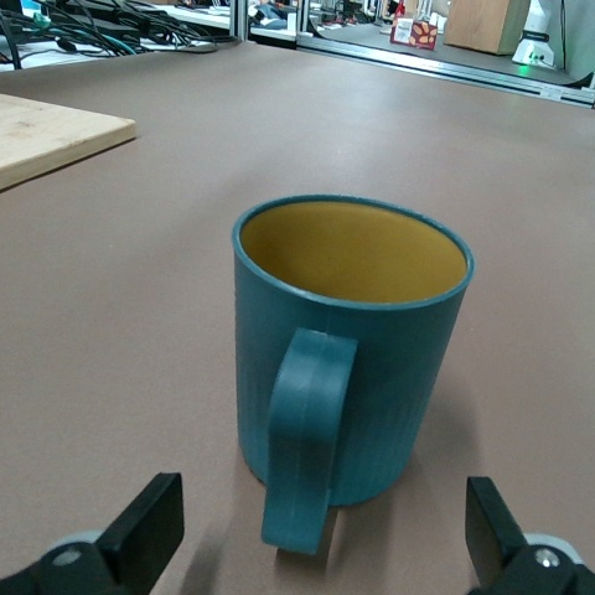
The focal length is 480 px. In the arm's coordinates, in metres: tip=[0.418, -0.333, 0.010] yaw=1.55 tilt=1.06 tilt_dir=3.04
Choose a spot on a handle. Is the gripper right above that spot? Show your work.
Handle: at (310, 387)
Spot straight below the gripper: (327, 484)
Offset right in the picture ≈ -0.009 m
Offset up in the picture ≈ -0.014 m (measured in the arm's xy plane; from this camera angle, the point appears above the landing spot)
Picture right, in the arm's axes = (cos(yaw), sin(yaw)) = (cos(1.55), sin(1.55)) = (0.021, 1.000)
Picture up, in the arm's axes = (-sin(yaw), cos(yaw)) = (-1.000, 0.021)
Move = offset right * picture right + offset up * picture up = -0.009 * (0.021, 1.000) + (-0.014) * (-1.000, 0.021) = (0.014, -0.009) m
Target = tip + move = (0.418, -0.333) + (0.014, -0.009) = (0.432, -0.342) m
Distance to move = sqrt(0.014^2 + (-0.009)^2) = 0.017 m
Lined up (within 0.02 m)? 0.017 < 0.02, so yes
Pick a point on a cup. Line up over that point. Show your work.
Cup: at (351, 284)
Spot straight below the gripper: (327, 484)
Offset right in the picture ≈ 0.003 m
Offset up in the picture ≈ 0.073 m
Picture right, in the arm's axes = (cos(yaw), sin(yaw)) = (cos(1.55), sin(1.55)) = (0.021, 1.000)
Picture up, in the arm's axes = (-sin(yaw), cos(yaw)) = (-1.000, 0.021)
Move = offset right * picture right + offset up * picture up = 0.003 * (0.021, 1.000) + 0.073 * (-1.000, 0.021) = (-0.073, 0.005) m
Target = tip + move = (0.418, -0.333) + (-0.073, 0.005) = (0.345, -0.328) m
Distance to move = sqrt((-0.073)^2 + 0.005^2) = 0.073 m
Lined up to begin with (within 0.02 m)? 0.073 >= 0.02, so no
